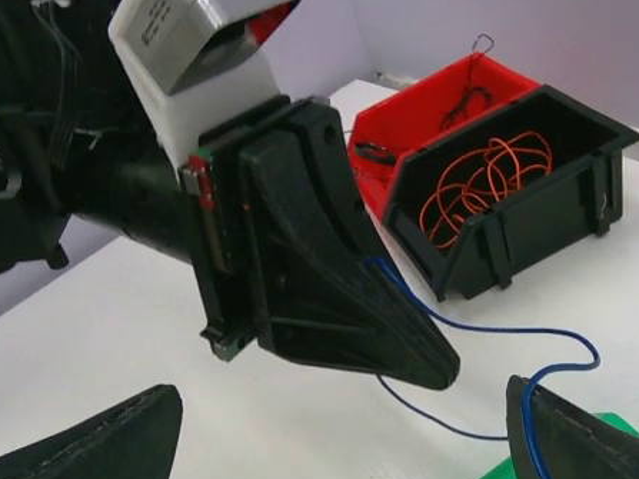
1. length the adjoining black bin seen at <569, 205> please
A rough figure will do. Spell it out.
Nineteen centimetres.
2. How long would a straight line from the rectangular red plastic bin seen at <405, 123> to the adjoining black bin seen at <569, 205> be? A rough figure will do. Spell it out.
Twenty-two centimetres.
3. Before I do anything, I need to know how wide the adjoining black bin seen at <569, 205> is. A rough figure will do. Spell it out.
Thirteen centimetres.
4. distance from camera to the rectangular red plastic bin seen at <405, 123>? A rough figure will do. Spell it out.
Fifty-seven centimetres.
